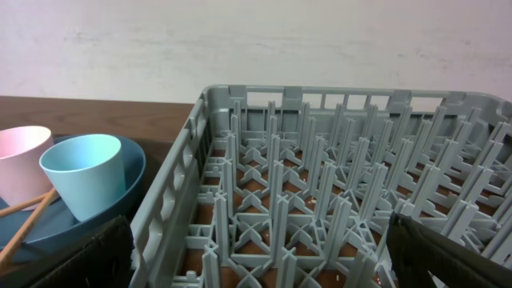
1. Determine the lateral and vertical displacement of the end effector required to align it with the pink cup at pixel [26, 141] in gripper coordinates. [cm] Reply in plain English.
In the tool frame, pointing the fingers straight at the pink cup at pixel [26, 141] calls for a shift of 27.5 cm to the left and 5.5 cm down.
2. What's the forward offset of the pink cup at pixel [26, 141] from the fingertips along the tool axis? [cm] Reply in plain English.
The forward offset of the pink cup at pixel [26, 141] from the gripper's fingertips along the gripper's pointing direction is 20.8 cm.
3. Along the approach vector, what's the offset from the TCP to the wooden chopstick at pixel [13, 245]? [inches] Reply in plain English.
Along the gripper's pointing direction, the wooden chopstick at pixel [13, 245] lies ahead of the fingertips by 3.3 in.
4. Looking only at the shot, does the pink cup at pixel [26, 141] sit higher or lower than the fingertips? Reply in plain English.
The pink cup at pixel [26, 141] is higher in the shot.
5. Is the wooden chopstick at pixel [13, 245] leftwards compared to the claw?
Yes.
